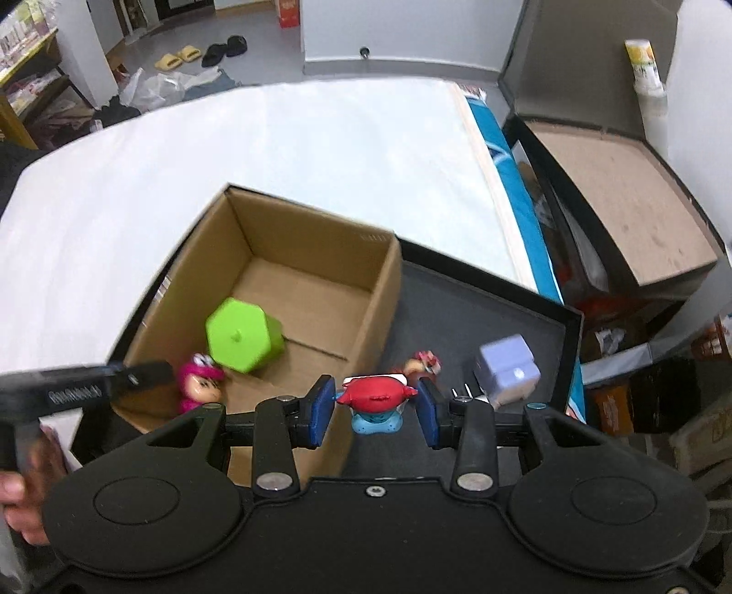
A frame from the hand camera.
Along the camera's viewing axis, point x=212, y=98 is 19 inches out.
distance from point x=212, y=98 to point x=549, y=43 is roughly 25 inches
The direct distance between point x=350, y=304 and point x=137, y=330 works out to 9 inches.
The camera is separated from point x=326, y=44 by 46 inches.
The depth of point x=552, y=37 is 17 inches.
Measured point to point, point x=326, y=44 and point x=552, y=37 are 43 inches apart.
Point x=549, y=43 appears at a camera distance of 18 inches.
Point x=137, y=330 has a depth from the camera of 11 inches.
